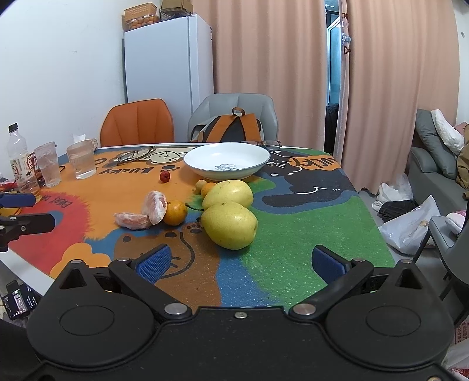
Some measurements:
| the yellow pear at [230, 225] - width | 6 cm |
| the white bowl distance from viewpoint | 55 cm |
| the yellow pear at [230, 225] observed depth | 26 cm |
